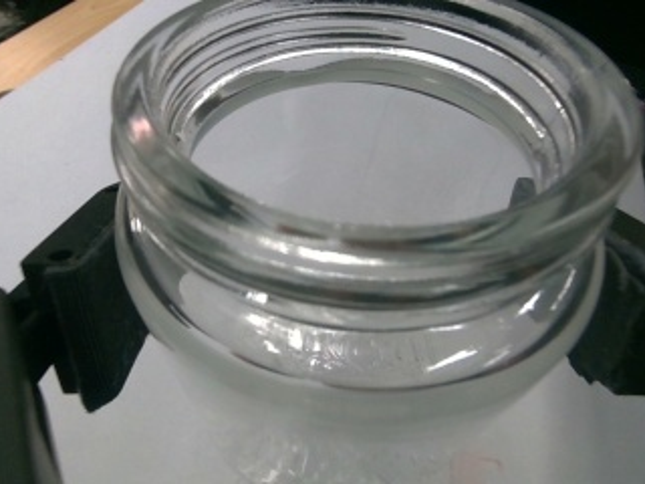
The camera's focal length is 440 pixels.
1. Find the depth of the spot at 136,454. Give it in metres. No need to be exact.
0.19 metres
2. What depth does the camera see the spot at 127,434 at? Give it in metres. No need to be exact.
0.20 metres
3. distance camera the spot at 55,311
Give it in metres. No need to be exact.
0.07 metres
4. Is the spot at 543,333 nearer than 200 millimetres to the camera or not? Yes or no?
Yes
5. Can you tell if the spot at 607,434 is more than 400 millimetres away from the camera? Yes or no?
No
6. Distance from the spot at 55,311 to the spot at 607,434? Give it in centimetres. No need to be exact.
25 centimetres
